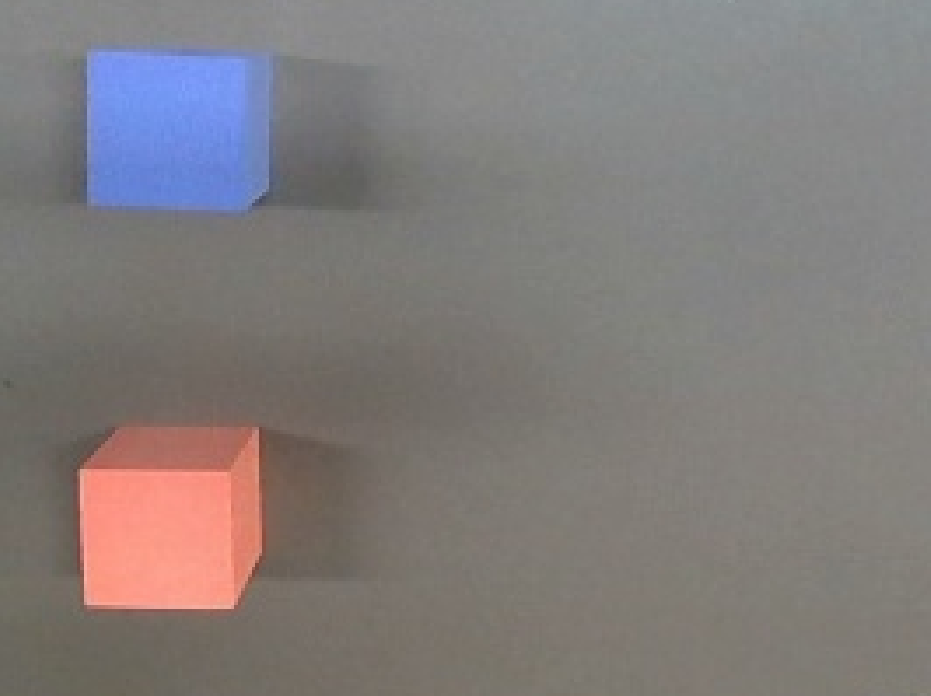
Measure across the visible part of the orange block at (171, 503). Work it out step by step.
Actual span ≈ 7.5 cm
Opposite edges: (171, 428), (171, 606)
Span in the image = 606 - 428 = 178 px
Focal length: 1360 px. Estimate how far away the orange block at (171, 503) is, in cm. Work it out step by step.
Depth = focal length × actual span / span in the image = 1360 × 7.5 / 178 = 57.3 cm
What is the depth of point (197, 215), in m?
0.58
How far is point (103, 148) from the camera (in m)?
0.52
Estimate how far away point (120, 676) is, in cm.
62.4
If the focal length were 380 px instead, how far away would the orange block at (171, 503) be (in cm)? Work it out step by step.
Depth = focal length × actual span / span in the image = 380 × 7.5 / 178 = 16.0 cm
